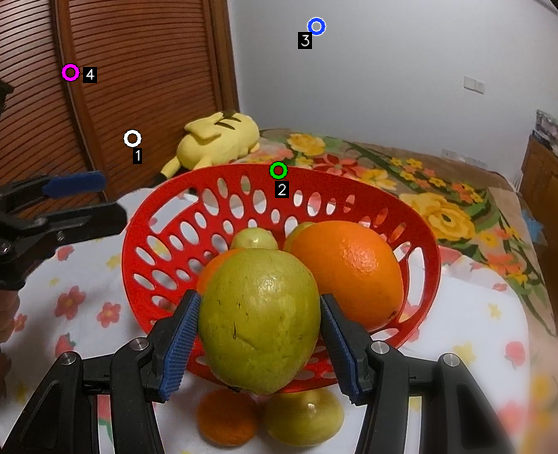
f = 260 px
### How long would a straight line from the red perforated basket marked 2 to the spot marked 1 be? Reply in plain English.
distance from the red perforated basket marked 2 to the spot marked 1 is roughly 750 millimeters

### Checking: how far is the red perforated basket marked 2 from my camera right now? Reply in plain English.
Relative to the camera, the red perforated basket marked 2 sits at a depth of 286 millimeters.

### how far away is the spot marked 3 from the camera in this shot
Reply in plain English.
From the look of it, the spot marked 3 is 1457 millimeters from the camera.

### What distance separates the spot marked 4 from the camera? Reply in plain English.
From the look of it, the spot marked 4 is 454 millimeters from the camera.

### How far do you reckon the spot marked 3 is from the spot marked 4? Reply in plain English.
The estimated distance from the spot marked 4 to the spot marked 3 is 1696 millimeters.

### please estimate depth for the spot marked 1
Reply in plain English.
From the viewpoint of this photo, the spot marked 1 is 766 millimeters away.

